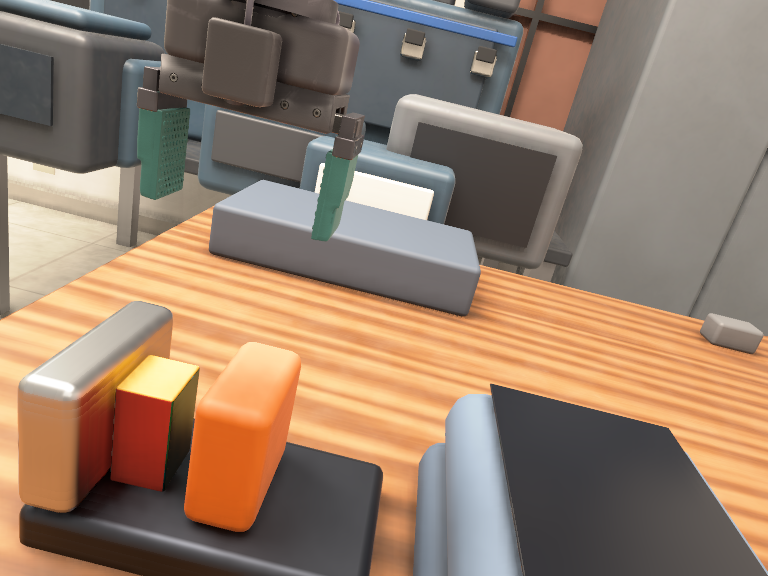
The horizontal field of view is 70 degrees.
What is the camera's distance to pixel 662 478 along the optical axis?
40.6 centimetres

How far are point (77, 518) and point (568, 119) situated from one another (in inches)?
101.71

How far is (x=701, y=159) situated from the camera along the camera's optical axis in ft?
5.950

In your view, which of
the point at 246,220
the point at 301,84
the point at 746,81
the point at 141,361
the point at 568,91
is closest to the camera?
the point at 301,84

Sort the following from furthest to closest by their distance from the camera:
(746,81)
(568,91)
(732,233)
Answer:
1. (568,91)
2. (732,233)
3. (746,81)

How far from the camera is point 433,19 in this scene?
166.0 cm

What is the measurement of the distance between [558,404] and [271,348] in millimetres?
247

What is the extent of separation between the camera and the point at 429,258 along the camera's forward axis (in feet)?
2.932

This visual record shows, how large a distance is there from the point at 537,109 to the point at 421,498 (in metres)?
2.584

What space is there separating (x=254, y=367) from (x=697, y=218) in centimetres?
190.4

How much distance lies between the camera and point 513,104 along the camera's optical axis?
2.650 meters

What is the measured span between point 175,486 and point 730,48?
198.0cm

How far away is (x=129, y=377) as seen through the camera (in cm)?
38.5

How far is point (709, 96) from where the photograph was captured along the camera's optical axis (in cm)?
174.8

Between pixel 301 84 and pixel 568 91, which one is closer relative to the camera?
pixel 301 84

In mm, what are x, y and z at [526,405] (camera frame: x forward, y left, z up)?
(460, -118, -98)

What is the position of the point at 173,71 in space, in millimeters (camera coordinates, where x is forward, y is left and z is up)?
(294, 112, 115)

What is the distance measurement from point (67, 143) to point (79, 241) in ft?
5.607

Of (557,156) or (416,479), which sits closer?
(416,479)

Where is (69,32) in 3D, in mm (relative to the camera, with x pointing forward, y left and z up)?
(1133, 644, 523)

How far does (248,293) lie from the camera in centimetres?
82.1

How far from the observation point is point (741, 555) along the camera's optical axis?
347mm

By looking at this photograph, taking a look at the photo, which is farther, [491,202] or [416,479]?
[491,202]
